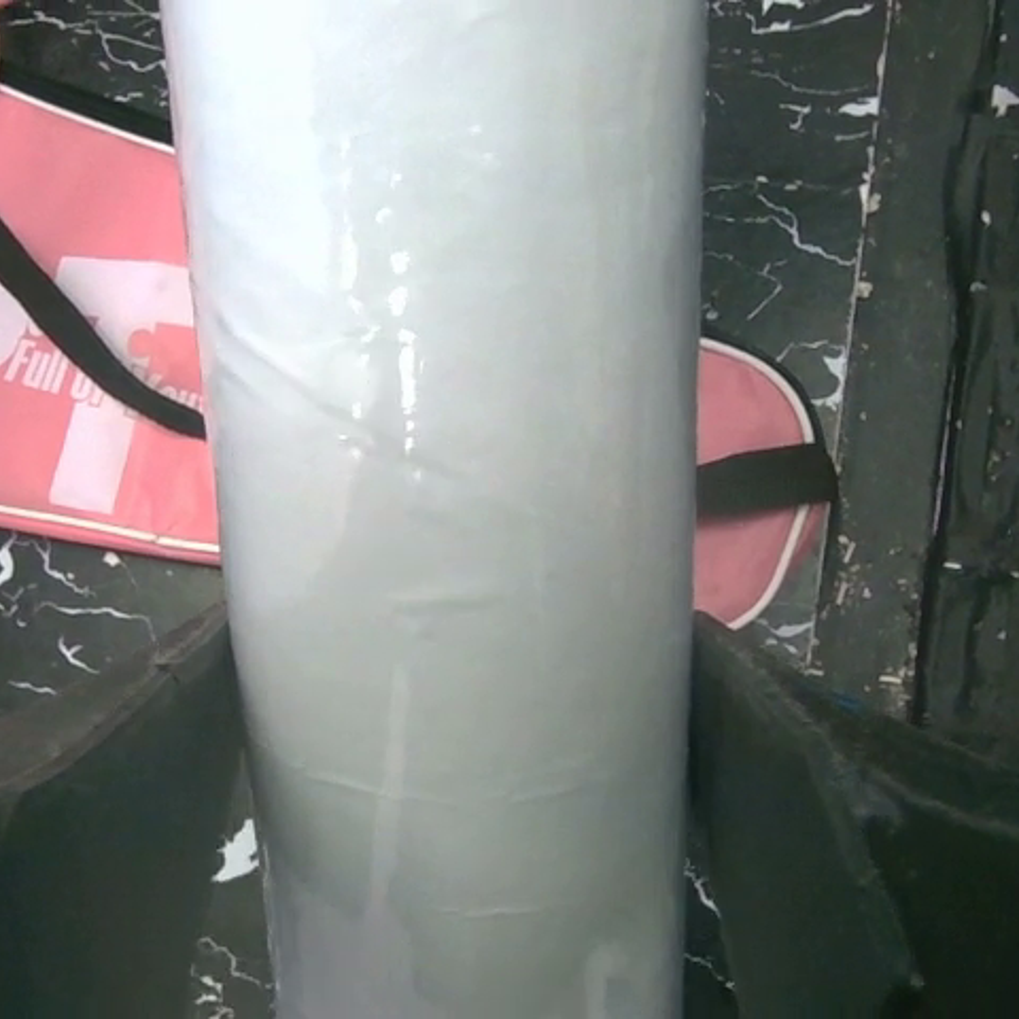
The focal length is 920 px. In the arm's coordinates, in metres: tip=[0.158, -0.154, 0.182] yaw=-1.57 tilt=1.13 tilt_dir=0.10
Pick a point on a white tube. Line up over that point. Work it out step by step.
White tube: pixel (440, 147)
Going straight down, the gripper lands at: (457, 627)
Error right in the image ≈ 0.015 m
Error up in the image ≈ 0.033 m
Image right, in the arm's axes = (cos(yaw), sin(yaw)) = (cos(-1.57), sin(-1.57)) = (0.001, -1.000)
Image up, in the arm's axes = (-sin(yaw), cos(yaw)) = (1.000, 0.001)
Move = error right * image right + error up * image up = 0.015 * (0.001, -1.000) + 0.033 * (1.000, 0.001) = (0.033, -0.015) m
New position = tip + move = (0.158, -0.154) + (0.033, -0.015) = (0.191, -0.169) m
Distance to move = sqrt(0.033^2 + (-0.015)^2) = 0.036 m
Lined up before moving (within 0.02 m)? 0.036 >= 0.02, so no
